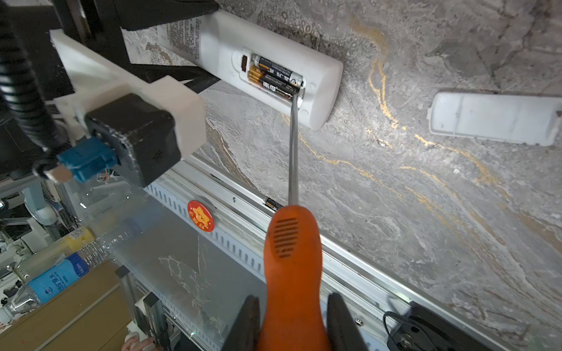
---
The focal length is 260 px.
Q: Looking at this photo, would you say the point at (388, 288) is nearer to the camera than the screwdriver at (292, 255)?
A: No
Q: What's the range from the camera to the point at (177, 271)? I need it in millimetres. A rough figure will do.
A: 527 mm
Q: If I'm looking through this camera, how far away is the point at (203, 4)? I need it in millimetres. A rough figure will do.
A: 187 mm
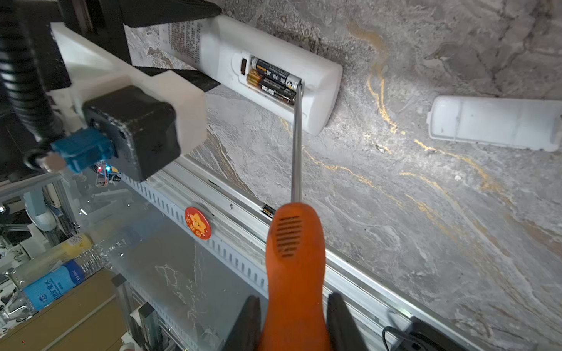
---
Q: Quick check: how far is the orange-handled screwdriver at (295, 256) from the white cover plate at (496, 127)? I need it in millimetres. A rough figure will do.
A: 135 mm
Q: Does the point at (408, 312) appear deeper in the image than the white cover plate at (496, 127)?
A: Yes
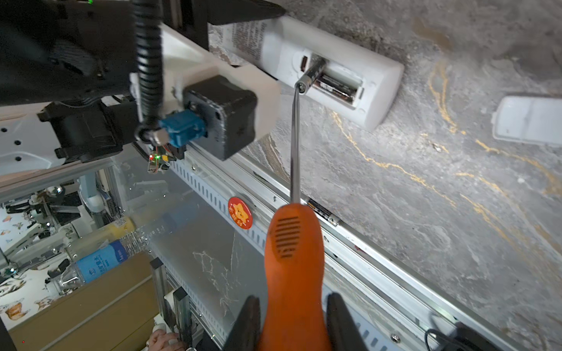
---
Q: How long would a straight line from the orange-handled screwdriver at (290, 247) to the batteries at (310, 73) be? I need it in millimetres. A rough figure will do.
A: 148 mm
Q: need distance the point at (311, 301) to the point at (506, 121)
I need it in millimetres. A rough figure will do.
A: 160 mm
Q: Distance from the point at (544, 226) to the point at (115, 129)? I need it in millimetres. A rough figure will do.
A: 485 mm
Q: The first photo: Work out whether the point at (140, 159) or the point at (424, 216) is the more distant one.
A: The point at (424, 216)
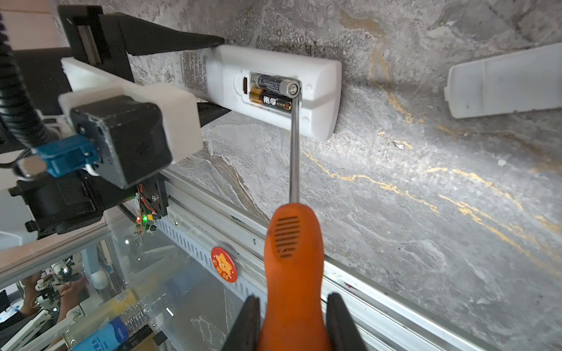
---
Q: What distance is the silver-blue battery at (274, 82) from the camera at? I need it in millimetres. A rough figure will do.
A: 176 mm
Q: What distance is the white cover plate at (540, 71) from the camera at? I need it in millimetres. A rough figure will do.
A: 104 mm
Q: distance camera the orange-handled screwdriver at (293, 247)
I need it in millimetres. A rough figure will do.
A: 90 mm
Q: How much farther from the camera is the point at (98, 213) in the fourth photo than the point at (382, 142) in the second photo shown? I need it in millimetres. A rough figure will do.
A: 223 mm
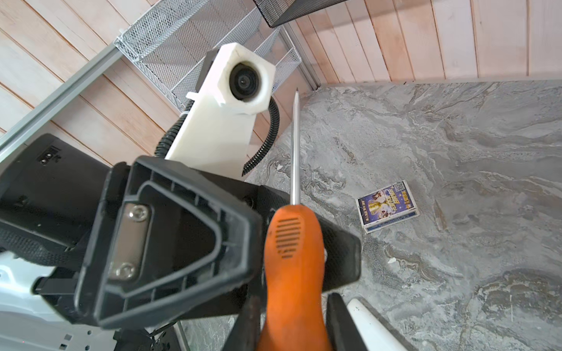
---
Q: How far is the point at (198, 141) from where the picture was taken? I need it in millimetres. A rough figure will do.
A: 151 mm
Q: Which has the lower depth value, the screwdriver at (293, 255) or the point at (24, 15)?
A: The screwdriver at (293, 255)
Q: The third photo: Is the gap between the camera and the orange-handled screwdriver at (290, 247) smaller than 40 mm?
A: No
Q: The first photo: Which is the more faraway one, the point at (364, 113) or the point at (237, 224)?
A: The point at (237, 224)
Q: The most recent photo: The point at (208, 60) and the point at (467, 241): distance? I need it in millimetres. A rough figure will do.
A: 376 mm
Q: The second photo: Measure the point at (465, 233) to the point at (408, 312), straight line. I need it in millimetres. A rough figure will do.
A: 95 mm
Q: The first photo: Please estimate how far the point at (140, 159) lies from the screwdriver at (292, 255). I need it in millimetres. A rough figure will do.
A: 76 mm
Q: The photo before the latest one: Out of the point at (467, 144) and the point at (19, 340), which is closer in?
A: The point at (467, 144)
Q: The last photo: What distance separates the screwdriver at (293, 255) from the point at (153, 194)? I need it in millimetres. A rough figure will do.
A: 67 mm
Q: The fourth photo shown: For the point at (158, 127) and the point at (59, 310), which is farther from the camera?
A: The point at (59, 310)
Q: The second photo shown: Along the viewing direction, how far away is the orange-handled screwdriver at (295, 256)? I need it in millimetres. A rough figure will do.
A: 87 mm
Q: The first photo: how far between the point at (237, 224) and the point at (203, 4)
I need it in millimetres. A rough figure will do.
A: 233 mm
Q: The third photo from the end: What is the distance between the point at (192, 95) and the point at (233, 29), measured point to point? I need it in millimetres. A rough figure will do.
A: 158 mm
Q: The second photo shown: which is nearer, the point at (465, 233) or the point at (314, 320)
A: The point at (314, 320)
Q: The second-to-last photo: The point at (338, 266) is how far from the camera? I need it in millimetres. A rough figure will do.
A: 225 mm
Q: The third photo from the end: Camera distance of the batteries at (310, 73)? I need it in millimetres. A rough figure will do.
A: 199 mm
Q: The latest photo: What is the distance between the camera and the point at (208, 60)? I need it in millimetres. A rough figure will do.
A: 158 mm
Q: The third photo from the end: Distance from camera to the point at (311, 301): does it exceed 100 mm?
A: No
